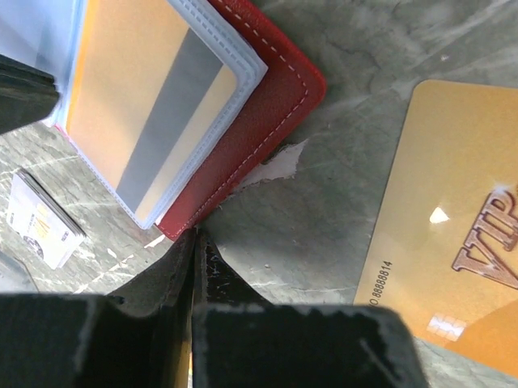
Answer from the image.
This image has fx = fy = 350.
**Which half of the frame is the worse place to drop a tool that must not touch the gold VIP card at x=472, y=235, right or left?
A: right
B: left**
A

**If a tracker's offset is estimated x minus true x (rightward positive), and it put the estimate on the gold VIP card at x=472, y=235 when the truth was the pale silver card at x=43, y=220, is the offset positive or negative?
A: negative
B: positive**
B

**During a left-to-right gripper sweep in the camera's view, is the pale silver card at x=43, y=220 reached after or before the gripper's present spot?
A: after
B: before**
B

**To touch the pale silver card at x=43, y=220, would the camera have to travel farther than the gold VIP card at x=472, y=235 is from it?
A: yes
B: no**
A

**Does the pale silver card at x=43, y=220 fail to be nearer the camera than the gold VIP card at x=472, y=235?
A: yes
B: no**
A

